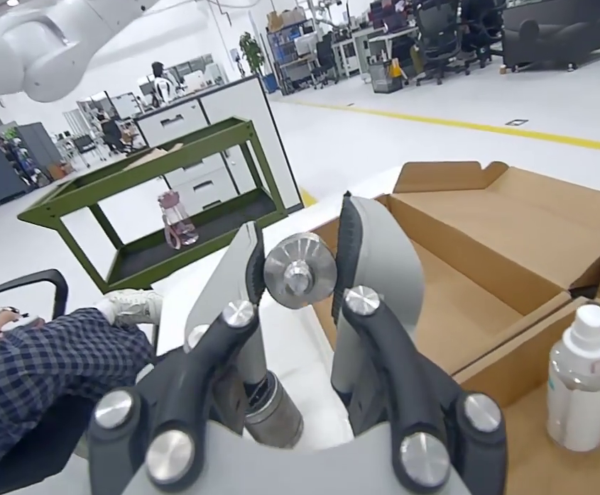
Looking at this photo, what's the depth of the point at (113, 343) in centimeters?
Roughly 73.1 centimeters.

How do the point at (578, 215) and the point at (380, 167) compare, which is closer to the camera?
It's the point at (578, 215).

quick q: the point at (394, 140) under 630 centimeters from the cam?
Yep

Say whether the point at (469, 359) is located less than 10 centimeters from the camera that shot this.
Nope

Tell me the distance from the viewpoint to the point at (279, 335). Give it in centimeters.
Its depth is about 40.1 centimeters.

